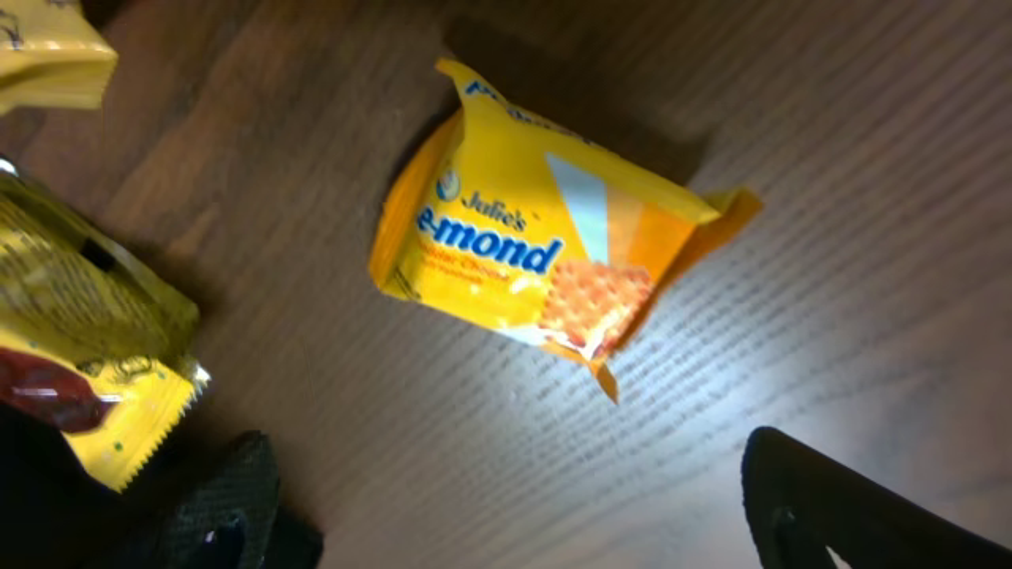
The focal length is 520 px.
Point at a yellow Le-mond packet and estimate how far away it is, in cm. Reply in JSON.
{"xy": [539, 237], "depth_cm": 11.2}
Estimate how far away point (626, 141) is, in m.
0.126
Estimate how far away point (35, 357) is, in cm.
13.0
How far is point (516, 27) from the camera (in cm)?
11.8
